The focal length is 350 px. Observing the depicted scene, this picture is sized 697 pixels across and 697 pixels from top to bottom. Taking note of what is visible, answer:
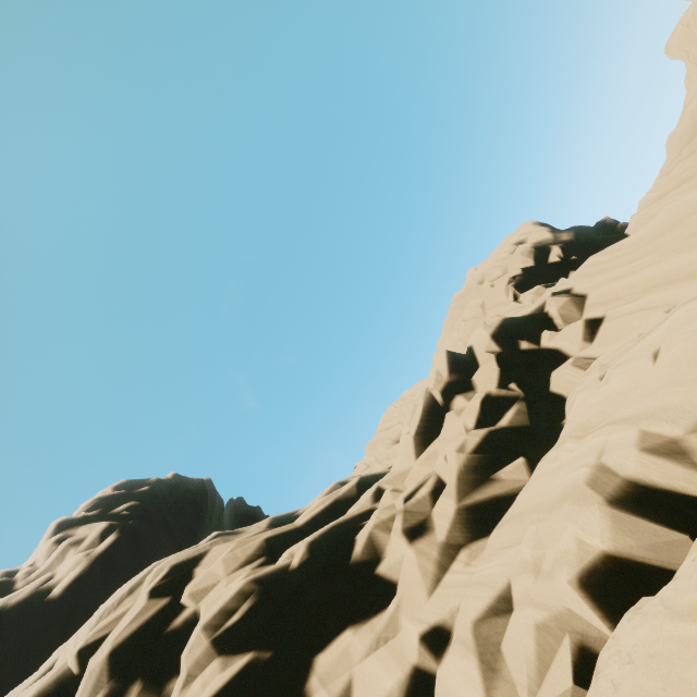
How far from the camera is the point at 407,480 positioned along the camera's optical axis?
11.7 m

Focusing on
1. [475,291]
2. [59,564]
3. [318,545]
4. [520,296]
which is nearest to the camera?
[318,545]

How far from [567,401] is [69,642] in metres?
18.7

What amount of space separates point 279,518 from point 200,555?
299 cm

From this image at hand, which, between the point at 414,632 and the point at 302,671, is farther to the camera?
the point at 302,671

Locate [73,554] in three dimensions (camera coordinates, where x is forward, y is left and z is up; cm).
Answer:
(2825, 2229, -1673)

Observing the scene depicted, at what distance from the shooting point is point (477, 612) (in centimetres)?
651

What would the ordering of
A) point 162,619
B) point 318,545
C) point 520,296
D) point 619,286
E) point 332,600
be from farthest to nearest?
point 520,296
point 619,286
point 162,619
point 318,545
point 332,600

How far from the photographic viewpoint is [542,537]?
21.4 ft

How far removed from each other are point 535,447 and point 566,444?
242cm

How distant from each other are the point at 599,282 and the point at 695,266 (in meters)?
2.74

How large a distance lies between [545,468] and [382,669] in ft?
17.9

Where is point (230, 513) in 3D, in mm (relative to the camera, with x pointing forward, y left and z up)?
(53250, 18055, -25211)

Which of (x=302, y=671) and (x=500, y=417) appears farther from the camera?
(x=500, y=417)

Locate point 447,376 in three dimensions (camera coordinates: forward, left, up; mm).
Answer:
(13500, -3818, -1076)

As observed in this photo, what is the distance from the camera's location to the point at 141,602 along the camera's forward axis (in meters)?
11.6

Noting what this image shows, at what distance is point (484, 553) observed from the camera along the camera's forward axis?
8.08 metres

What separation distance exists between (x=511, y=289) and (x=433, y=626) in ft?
51.1

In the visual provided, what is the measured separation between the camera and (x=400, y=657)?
22.9 feet

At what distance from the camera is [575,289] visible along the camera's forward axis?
13492mm

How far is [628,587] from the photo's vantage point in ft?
17.4

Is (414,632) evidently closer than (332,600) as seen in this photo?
Yes

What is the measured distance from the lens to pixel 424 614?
7.46 metres
